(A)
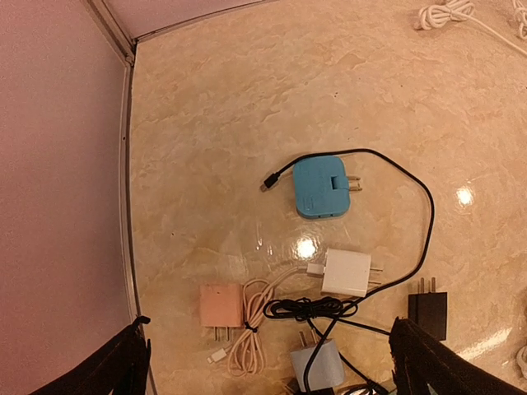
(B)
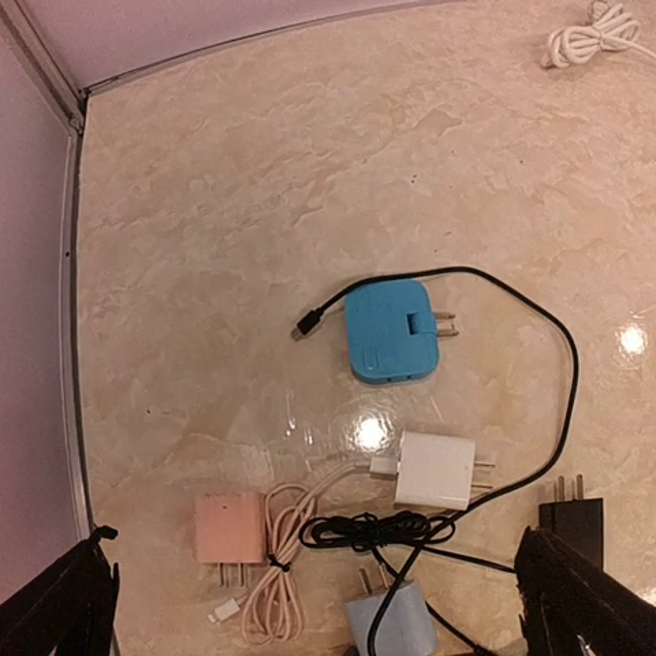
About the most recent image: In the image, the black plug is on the right.
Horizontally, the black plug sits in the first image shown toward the right.
